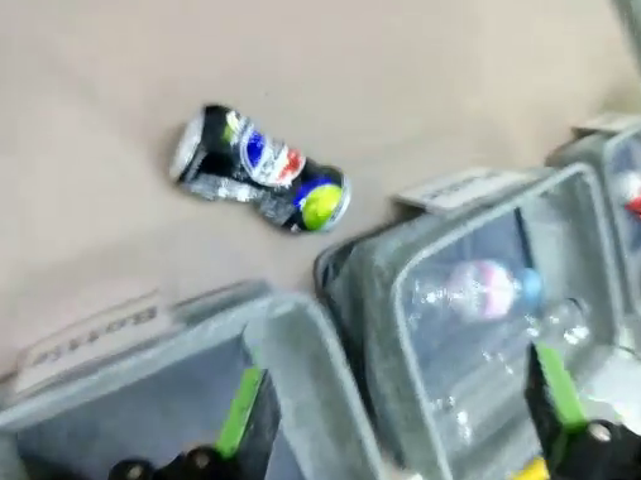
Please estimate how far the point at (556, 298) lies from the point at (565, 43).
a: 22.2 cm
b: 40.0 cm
b
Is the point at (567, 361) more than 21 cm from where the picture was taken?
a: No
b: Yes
b
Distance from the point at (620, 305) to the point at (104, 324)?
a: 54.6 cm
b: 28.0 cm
a
